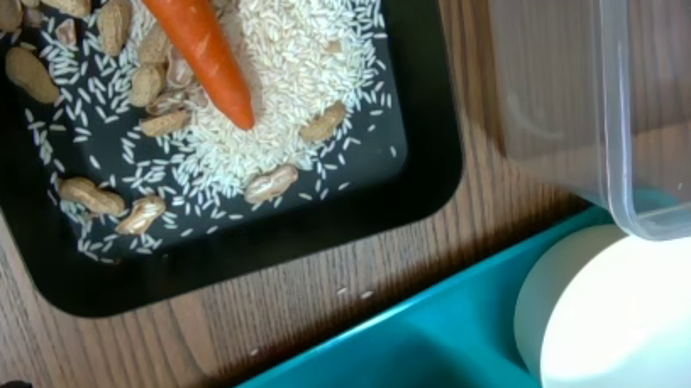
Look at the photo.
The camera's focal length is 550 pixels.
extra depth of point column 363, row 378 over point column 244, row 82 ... 7.2 cm
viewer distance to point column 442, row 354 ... 31.0 cm
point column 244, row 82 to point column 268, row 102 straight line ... 1.9 cm
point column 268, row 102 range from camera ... 24.5 cm
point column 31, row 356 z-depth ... 25.3 cm
